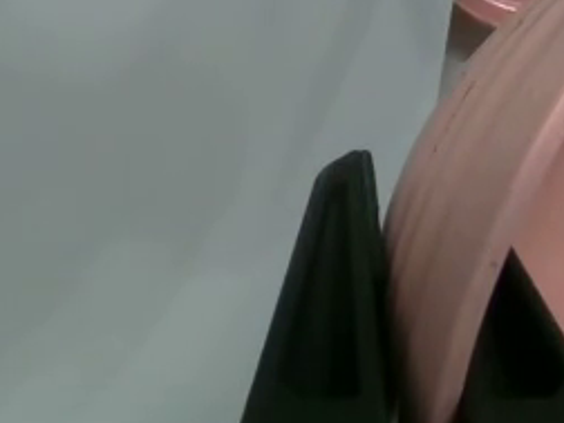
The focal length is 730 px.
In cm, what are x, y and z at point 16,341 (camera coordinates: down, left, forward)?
(4.1, 8.4, 23.9)

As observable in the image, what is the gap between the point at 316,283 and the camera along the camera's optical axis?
90mm

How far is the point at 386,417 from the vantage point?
74mm

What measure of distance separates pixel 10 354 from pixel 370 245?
181 millimetres

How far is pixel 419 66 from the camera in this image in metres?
0.312

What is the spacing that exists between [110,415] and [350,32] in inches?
7.21

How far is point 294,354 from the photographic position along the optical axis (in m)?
0.082

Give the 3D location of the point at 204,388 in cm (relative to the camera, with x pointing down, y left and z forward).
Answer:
(8.6, 3.7, 35.8)

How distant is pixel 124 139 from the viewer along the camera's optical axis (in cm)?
21.7

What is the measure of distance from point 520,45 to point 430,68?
9.38 inches

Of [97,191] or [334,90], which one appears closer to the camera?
[97,191]

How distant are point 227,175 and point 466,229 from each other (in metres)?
0.192

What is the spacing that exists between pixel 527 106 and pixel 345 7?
18.4 centimetres

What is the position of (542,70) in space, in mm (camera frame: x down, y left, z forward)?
(-15, -28, 78)

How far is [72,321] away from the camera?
0.253 meters

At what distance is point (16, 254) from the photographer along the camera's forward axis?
0.708 feet

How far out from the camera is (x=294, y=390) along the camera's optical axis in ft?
0.256

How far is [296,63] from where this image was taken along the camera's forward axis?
0.251 meters

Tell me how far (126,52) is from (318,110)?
0.319 ft
